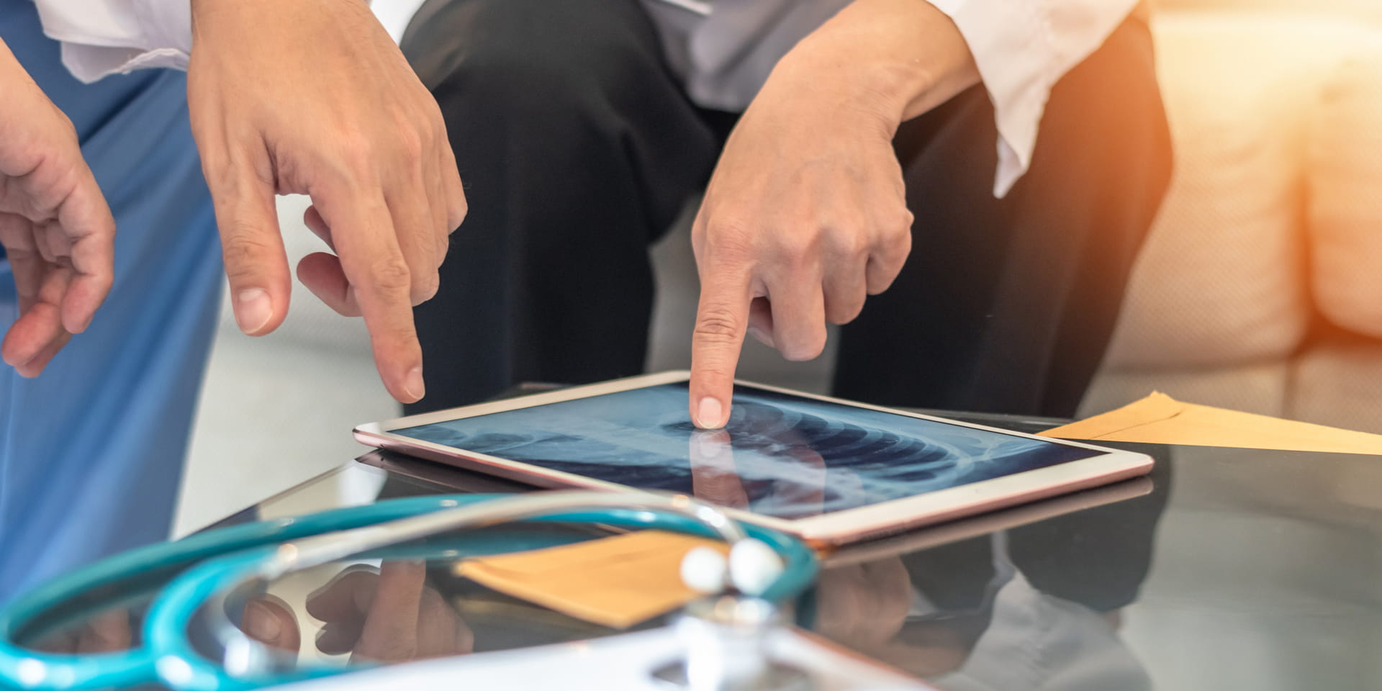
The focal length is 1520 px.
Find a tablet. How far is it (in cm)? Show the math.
Pixel: (759, 455)
Endpoints: (361, 427), (1146, 471)
Size in the image = sqrt((1146 - 361)^2 + (471 - 427)^2) = 786 px
Actual size: about 29.9 cm
Distance from the camera = focal length * actual size / size in the image = 1520 * 29.9 / 786 = 57.8 cm
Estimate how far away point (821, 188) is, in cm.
78.5
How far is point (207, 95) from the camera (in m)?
0.680
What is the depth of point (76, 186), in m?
0.681
